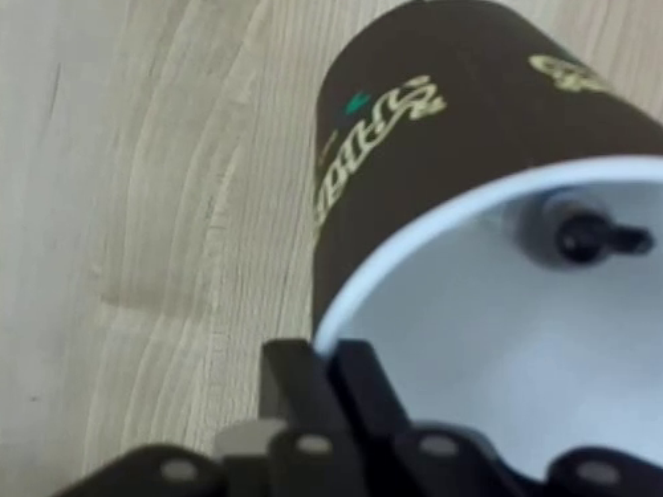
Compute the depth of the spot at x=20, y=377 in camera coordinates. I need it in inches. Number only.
15.2
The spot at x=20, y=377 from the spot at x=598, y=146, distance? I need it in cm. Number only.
29.3
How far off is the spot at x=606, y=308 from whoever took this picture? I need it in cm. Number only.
21.6
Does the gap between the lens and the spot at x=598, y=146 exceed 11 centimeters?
Yes.
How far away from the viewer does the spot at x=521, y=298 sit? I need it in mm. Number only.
230
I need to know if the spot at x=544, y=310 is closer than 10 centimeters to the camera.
No.
